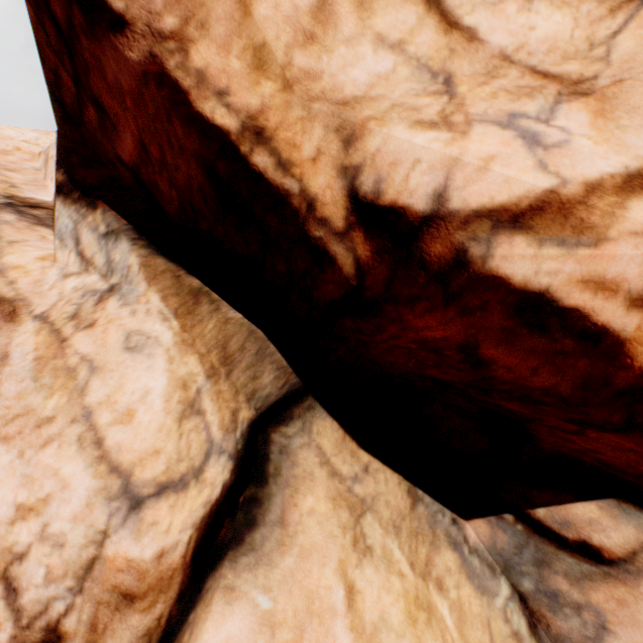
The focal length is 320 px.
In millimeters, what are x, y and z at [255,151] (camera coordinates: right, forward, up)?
(-617, 3047, 1598)

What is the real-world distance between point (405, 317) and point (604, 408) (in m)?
1.82

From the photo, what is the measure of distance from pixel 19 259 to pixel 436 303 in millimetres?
5005

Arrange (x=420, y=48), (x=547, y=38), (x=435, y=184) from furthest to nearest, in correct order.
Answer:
(x=547, y=38) → (x=420, y=48) → (x=435, y=184)

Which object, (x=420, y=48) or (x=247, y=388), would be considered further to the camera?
(x=247, y=388)

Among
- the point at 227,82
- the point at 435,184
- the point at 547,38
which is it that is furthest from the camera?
the point at 547,38

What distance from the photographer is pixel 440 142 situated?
8.85 feet

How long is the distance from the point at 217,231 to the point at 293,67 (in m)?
1.90

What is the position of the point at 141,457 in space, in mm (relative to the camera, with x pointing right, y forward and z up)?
(-1588, 2854, -1206)

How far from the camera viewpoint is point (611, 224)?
237cm

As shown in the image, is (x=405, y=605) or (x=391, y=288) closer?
(x=391, y=288)

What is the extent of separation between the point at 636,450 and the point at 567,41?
4.18m

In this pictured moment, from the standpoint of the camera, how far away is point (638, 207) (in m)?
2.35

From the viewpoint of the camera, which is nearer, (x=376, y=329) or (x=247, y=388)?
(x=376, y=329)

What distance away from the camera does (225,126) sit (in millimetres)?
2979

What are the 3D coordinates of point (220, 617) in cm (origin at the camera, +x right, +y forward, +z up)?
(-94, 302, -277)

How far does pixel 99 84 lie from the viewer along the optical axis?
3240 millimetres

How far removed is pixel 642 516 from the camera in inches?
133

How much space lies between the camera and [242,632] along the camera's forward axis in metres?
3.00

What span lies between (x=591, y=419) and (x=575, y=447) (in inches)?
32.7

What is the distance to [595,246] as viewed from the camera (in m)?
2.43

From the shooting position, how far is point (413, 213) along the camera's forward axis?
2831 mm

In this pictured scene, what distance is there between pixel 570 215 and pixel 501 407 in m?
2.15
